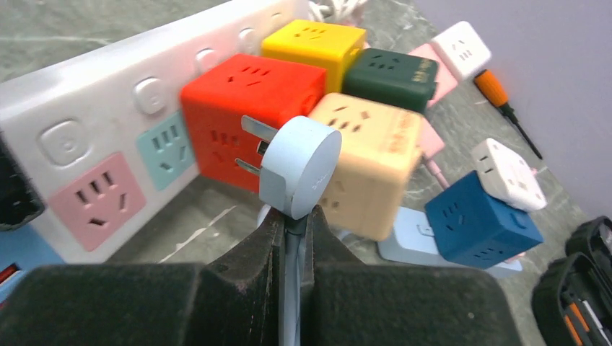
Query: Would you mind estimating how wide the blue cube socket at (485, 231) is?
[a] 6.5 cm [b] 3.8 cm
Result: a
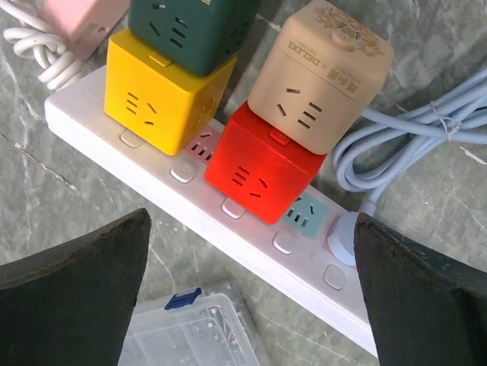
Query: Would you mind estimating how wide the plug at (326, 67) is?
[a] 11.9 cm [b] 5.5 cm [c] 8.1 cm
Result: b
